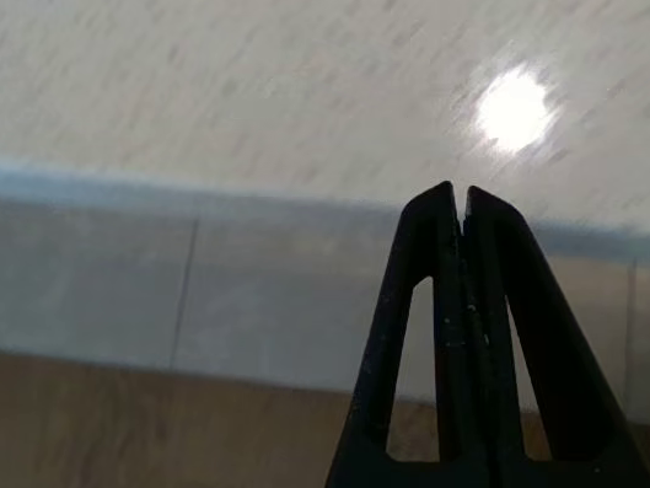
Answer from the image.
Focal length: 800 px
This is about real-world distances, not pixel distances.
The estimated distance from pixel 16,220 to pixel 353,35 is 1063 mm.
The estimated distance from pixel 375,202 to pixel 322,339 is 893 mm.
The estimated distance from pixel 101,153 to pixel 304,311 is 891 mm.
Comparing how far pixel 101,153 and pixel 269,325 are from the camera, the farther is pixel 269,325.
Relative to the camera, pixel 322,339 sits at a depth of 1119 mm.
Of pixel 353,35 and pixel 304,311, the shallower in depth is pixel 353,35.
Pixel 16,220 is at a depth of 1210 mm.
